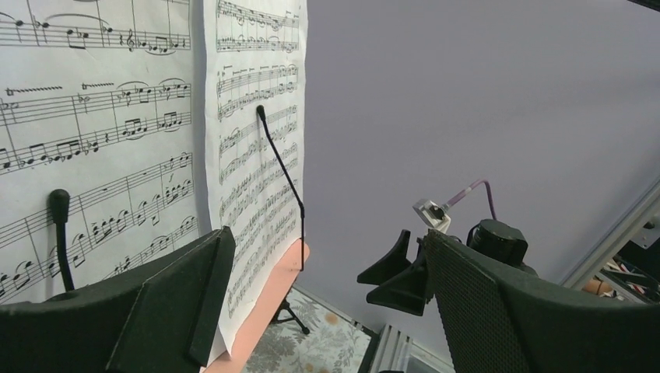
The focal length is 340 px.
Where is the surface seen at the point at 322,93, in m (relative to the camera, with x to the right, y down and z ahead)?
(-0.023, -0.246, 0.850)

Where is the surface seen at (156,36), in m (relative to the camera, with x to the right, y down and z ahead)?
(-0.087, -0.076, 0.164)

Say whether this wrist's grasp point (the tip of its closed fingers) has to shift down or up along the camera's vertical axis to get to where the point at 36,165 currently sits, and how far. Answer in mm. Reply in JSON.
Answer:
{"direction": "up", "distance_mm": 28}

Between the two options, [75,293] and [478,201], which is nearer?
[75,293]

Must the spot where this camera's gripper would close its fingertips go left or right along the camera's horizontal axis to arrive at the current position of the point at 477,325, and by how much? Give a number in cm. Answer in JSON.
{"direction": "right", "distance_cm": 4.3}

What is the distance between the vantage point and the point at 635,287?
82.0 cm

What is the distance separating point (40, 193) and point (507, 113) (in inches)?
30.57

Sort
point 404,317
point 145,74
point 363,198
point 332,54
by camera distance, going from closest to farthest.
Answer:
1. point 145,74
2. point 332,54
3. point 363,198
4. point 404,317

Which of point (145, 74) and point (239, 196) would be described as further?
point (239, 196)

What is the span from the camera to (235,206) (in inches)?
10.83

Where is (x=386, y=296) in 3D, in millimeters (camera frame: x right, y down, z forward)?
(78, 151, 474)

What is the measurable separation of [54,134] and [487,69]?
75.4cm

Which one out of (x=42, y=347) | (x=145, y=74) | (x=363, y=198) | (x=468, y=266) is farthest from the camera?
(x=363, y=198)

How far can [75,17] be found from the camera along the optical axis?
12.6cm

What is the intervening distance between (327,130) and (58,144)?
0.770 metres

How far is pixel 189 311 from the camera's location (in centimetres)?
10.4

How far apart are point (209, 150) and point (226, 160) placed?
2.5 cm

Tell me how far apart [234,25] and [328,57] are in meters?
0.618

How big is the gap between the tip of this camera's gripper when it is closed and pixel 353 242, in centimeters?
82.4

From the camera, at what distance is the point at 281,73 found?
12.59 inches

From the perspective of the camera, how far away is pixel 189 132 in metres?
0.203

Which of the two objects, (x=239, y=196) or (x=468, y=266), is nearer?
(x=468, y=266)

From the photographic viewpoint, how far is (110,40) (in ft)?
0.465

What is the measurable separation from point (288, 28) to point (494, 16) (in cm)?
53.8

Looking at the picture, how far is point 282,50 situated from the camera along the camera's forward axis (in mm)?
320

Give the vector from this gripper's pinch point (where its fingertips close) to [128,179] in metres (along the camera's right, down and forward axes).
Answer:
(-0.100, -0.024, 0.017)

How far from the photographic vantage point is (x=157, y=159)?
18.4cm
